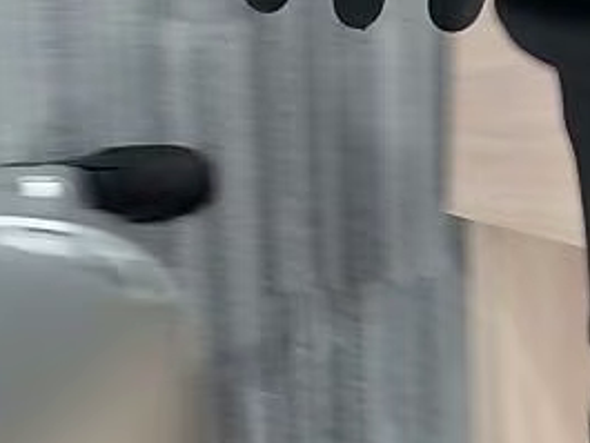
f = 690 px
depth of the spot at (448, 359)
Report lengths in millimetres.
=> 686
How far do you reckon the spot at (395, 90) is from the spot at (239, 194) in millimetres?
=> 178
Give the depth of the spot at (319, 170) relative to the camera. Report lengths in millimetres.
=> 640
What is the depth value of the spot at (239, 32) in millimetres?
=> 611
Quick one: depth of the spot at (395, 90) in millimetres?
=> 650
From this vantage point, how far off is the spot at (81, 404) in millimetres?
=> 164
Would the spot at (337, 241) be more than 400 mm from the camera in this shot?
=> yes
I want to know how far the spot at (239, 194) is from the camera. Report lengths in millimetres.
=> 625
